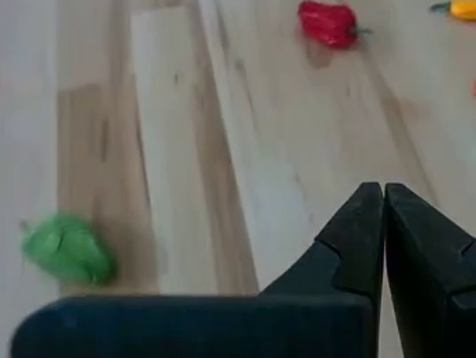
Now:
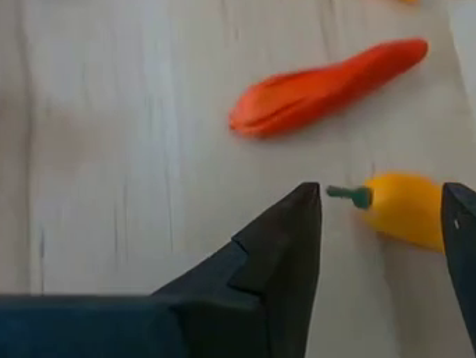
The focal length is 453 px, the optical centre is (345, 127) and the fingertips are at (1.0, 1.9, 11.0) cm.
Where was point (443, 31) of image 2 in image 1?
out of view
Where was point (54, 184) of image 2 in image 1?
[416, 129]
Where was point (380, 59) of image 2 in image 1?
out of view
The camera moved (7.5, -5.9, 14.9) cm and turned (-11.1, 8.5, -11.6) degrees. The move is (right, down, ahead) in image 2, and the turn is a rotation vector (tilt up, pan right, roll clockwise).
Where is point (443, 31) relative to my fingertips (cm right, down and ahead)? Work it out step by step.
Same point in image 1: out of view, so can't triangulate
Depth by eye ~ 14.8 cm
Right of the camera = (x - centre x) * depth / focal length = (443 - 345) * 14.8 / 453 = 3.2 cm
Down from the camera = (y - centre y) * depth / focal length = (31 - 127) * 14.8 / 453 = -3.1 cm
Offset = (right, down, depth) - fingertips = (3.2, -3.1, 14.8) - (1.0, 1.9, 11.0) = (2.2, -5.0, 3.8) cm
Between the fingers? no
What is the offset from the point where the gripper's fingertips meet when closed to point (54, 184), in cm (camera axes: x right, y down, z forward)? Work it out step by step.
Same point in image 1: (416, 129)
Lens distortion: small
Corrected for the turn = (416, 129) rotated by (11.1, -8.5, 11.6) degrees = (356, 49)
Disparity in x = 356 - 54 = 302 px
Pixels from centre = 356 - 345 = 11 px
Depth = (focal length * move right - pixels from centre * move ahead) / disparity = (453 * 7.5 - 11 * 14.9) / 302 = (3397.5 - 163.9) / 302 = 3233.6 / 302 = 10.7 cm
Right of the camera = (x - centre x) * depth / focal length = (54 - 345) * 10.7 / 453 = -6.9 cm
Down from the camera = (y - centre y) * depth / focal length = (184 - 127) * 10.7 / 453 = 1.3 cm
Offset = (right, down, depth) - fingertips = (-6.9, 1.3, 10.7) - (1.0, 1.9, 11.0) = (-7.9, -0.6, -0.3) cm
Between the fingers? no
